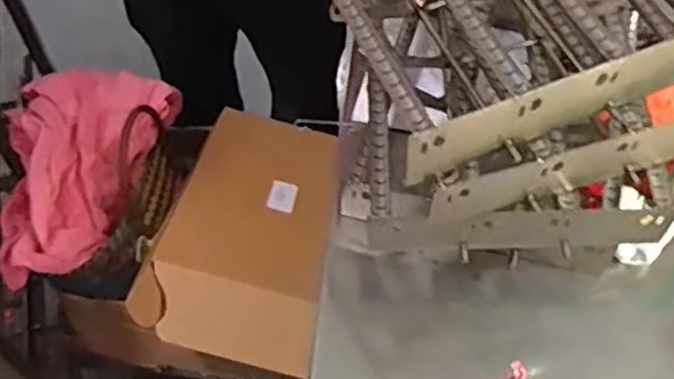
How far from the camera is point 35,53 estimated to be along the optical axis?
1.411 metres

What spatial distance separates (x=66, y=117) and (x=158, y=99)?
0.118 meters

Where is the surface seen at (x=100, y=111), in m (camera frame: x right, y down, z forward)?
(-0.298, -0.099, 0.929)

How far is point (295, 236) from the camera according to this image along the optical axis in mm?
915

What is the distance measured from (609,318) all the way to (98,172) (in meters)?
0.621

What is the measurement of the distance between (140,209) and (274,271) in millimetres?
196

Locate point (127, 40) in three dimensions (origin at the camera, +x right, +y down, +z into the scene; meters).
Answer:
(-0.540, -0.382, 1.897)

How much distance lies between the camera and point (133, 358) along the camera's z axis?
104.6cm

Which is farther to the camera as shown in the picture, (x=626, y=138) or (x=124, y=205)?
(x=124, y=205)

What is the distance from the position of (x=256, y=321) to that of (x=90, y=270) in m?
0.234

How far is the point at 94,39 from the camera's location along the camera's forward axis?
1875mm

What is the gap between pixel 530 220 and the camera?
1.913ft

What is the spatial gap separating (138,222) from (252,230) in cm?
14.5

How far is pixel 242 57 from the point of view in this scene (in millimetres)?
1276

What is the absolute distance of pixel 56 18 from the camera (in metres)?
1.876

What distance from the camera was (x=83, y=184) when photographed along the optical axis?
911 mm

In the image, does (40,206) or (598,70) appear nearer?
(598,70)

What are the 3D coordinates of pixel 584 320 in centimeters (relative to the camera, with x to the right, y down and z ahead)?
(23.9, 12.7, 70.4)

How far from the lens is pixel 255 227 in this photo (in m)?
0.913

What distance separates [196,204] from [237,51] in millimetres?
434
